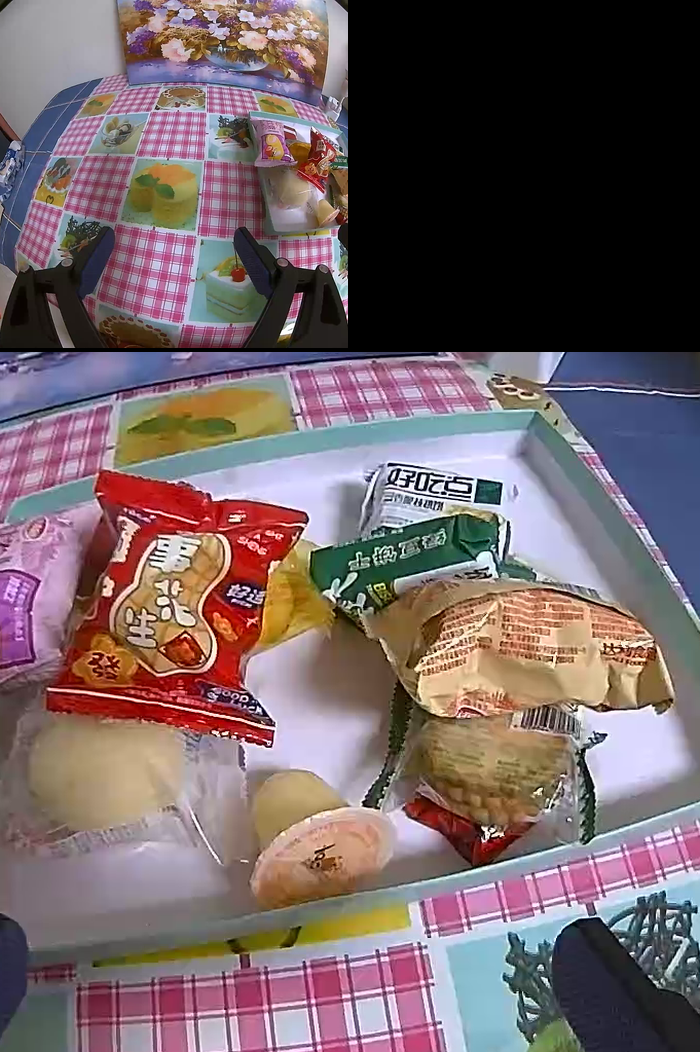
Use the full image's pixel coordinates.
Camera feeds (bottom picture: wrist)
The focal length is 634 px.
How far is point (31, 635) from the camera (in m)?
0.21
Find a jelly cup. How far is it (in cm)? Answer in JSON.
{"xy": [321, 847], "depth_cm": 18.5}
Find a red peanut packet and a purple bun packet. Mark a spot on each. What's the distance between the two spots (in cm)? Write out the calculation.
Red peanut packet: pixel (177, 611), depth: about 18.2 cm
Purple bun packet: pixel (3, 616), depth: about 20.7 cm
Gap in the image plane: about 6.9 cm
Depth gap = 20.7 - 18.2 = 2.5 cm
Straight-line distance = sqrt(gap in the image plane^2 + depth gap^2) = sqrt(6.9^2 + 2.5^2) = 7.3 cm
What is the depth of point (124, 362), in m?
0.38
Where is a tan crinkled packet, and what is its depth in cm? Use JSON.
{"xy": [531, 647], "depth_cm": 18.1}
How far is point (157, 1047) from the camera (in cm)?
18.9
